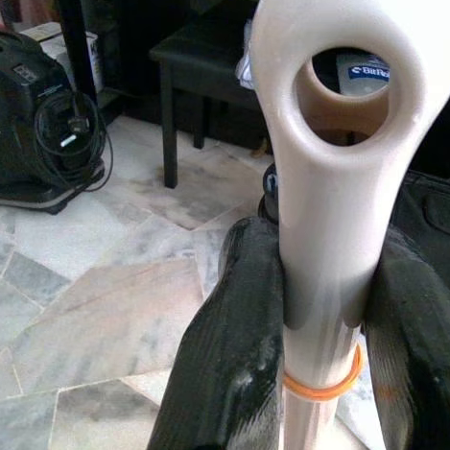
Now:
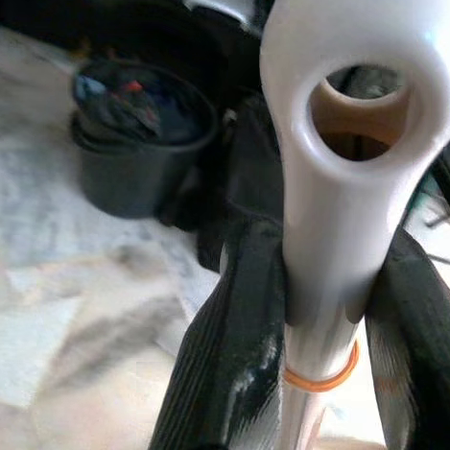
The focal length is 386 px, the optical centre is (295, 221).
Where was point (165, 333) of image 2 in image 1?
hidden
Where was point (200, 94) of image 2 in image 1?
hidden
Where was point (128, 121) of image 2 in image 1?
hidden
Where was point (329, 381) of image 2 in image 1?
on the gripper
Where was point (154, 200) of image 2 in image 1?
hidden
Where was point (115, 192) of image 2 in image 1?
hidden
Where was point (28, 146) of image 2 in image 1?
[224, 226]
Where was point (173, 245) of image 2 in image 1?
hidden
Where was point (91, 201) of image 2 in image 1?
hidden
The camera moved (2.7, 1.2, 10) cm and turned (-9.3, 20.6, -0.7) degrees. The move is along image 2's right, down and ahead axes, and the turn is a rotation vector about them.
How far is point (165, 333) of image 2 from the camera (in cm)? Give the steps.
Match in image 1: hidden, so can't triangulate
Estimated depth ≈ 83.2 cm
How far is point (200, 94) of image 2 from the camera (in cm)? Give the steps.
Match in image 1: hidden, so can't triangulate
Estimated depth ≈ 92.8 cm
